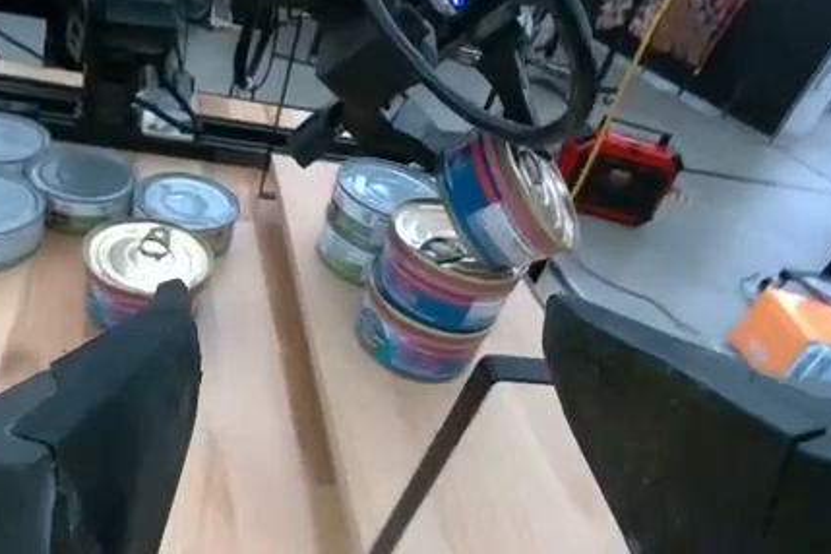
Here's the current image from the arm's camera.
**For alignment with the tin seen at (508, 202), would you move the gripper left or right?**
right

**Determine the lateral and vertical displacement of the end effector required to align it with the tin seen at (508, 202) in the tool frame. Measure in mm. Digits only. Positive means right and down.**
79, 49

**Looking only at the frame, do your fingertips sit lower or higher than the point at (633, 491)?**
higher

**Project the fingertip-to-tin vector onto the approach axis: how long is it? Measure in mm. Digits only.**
191

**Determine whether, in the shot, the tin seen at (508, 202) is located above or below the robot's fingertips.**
above

